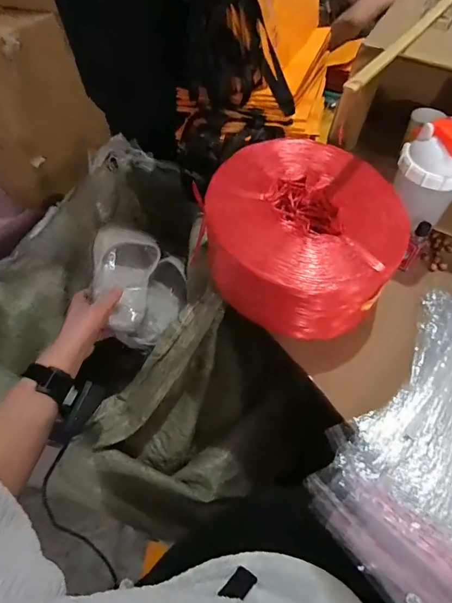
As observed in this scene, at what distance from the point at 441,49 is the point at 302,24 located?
33.3 centimetres

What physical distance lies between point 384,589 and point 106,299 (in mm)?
519

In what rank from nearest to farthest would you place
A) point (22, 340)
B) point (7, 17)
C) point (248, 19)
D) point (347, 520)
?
point (347, 520) → point (248, 19) → point (22, 340) → point (7, 17)

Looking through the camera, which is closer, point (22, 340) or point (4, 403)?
point (4, 403)

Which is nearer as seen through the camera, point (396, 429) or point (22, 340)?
point (396, 429)

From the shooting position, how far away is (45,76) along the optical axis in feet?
4.360

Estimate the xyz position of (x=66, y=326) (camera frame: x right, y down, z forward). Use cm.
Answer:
(-23.4, 3.7, 57.0)

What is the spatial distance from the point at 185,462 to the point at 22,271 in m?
0.493

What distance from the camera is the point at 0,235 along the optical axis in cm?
106.4

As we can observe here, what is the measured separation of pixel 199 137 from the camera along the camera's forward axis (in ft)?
2.271

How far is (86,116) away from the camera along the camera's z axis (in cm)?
148.3

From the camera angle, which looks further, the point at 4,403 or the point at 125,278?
the point at 125,278

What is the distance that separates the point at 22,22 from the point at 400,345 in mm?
1415

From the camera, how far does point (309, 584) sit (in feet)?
1.548

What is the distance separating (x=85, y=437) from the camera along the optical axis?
23.17 inches

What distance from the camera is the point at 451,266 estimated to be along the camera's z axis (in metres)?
0.773

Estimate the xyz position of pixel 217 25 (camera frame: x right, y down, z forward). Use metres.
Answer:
(-0.014, -0.428, 0.613)

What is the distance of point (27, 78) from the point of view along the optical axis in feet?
4.265

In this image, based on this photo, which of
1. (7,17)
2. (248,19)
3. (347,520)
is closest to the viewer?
(347,520)

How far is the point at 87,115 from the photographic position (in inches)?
58.42

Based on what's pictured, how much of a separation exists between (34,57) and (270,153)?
1116mm

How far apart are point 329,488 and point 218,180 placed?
0.430 m

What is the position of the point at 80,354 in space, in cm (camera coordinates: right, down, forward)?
(-20.5, 7.5, 54.9)
